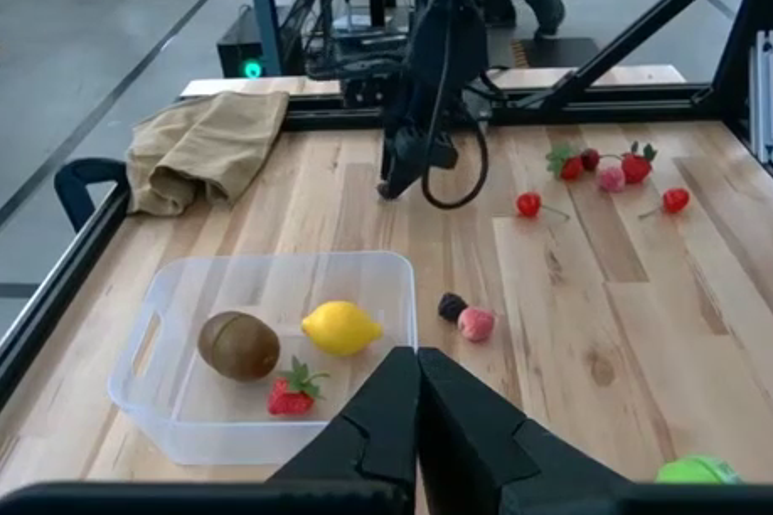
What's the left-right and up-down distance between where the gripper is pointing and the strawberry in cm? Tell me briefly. Shift 7.5 cm left and 16.6 cm down.
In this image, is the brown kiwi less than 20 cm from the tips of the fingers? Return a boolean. false
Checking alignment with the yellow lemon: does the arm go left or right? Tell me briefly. Left for the yellow lemon.
